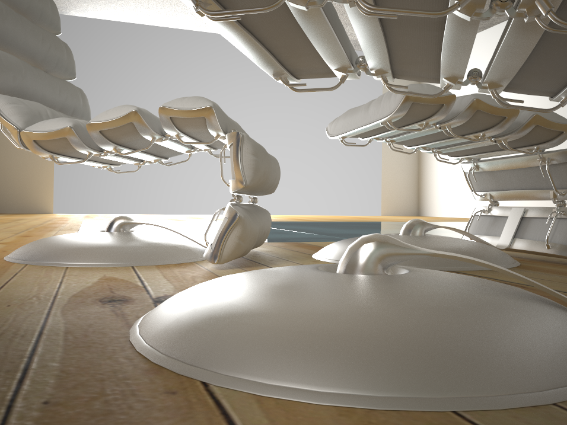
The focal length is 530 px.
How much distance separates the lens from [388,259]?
0.61 m

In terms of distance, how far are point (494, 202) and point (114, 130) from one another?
1173 mm

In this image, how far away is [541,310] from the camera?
52 cm

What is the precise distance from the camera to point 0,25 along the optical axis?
1.29 m

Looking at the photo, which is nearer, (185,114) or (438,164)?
(185,114)

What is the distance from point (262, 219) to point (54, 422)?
1099mm

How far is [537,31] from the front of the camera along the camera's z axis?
50 centimetres

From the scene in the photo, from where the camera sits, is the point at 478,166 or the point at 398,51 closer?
the point at 398,51

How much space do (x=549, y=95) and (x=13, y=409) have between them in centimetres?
77

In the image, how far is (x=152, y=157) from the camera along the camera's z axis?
4.90 feet

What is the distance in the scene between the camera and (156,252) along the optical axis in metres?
1.26

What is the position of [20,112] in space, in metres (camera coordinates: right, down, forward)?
(-0.60, -0.23, 1.19)

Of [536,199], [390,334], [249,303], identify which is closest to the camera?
[390,334]

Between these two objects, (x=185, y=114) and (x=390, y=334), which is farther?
(x=185, y=114)

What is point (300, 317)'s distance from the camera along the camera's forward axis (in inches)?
18.5

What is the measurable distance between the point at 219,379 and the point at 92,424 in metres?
0.11

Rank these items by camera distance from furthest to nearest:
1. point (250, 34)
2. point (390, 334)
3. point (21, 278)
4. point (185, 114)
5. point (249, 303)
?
point (185, 114) → point (21, 278) → point (250, 34) → point (249, 303) → point (390, 334)

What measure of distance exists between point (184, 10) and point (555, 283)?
603cm

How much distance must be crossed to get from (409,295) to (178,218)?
15.6ft

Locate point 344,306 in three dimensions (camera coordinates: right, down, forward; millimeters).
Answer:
(56, 86, 485)

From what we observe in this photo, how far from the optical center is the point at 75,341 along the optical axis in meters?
0.54

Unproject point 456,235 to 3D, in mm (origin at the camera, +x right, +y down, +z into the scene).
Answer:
(896, 116, 2732)

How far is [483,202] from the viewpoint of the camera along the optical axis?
682 centimetres
